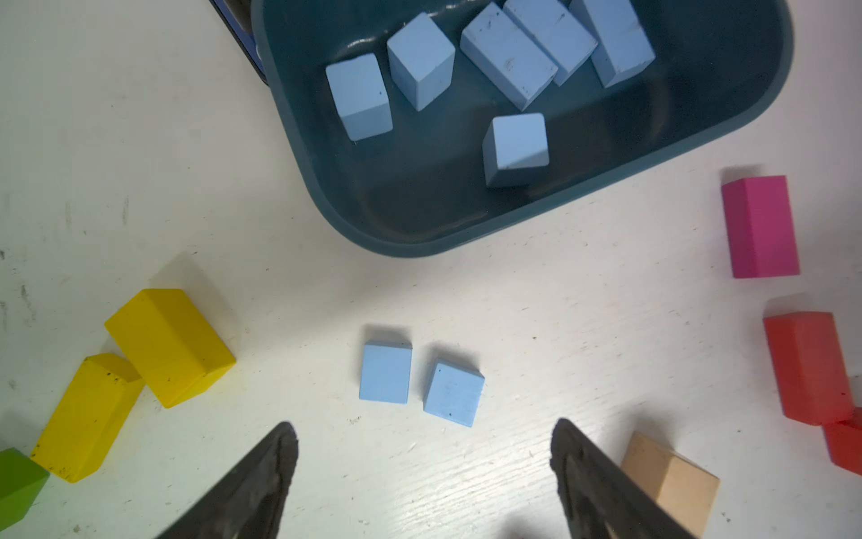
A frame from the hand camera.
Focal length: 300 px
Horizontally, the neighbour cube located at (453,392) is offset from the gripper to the right.
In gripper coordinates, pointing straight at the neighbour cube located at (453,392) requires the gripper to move down.
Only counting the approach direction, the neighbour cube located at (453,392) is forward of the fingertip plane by 65mm.
